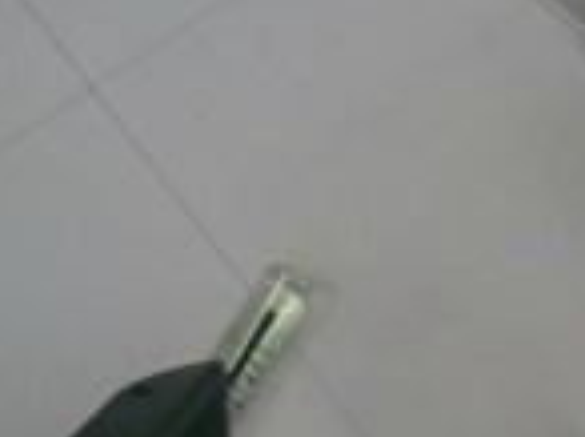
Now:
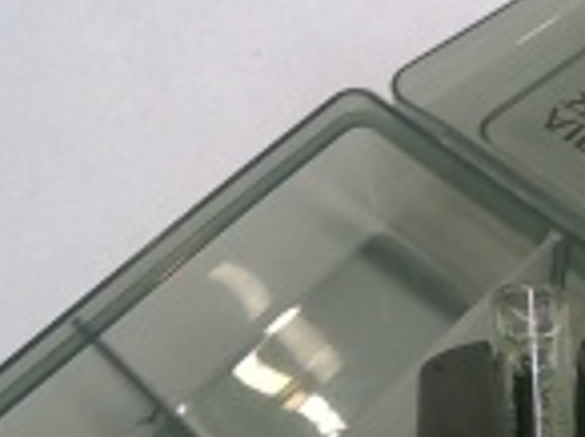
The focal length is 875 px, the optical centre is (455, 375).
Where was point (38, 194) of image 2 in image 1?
out of view
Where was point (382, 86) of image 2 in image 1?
out of view
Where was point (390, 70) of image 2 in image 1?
out of view
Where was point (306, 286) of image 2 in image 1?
out of view
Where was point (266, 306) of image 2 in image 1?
out of view
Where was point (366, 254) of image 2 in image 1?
out of view
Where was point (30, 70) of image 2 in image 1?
out of view
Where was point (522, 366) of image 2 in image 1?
moved
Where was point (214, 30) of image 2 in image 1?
out of view
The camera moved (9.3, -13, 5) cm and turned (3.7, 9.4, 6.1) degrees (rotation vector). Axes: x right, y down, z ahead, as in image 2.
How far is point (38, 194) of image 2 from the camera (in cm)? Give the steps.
Same point in image 1: out of view, so can't triangulate
Estimated depth ≈ 20.2 cm
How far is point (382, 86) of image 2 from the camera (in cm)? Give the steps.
Same point in image 1: out of view, so can't triangulate
Estimated depth ≈ 21.4 cm
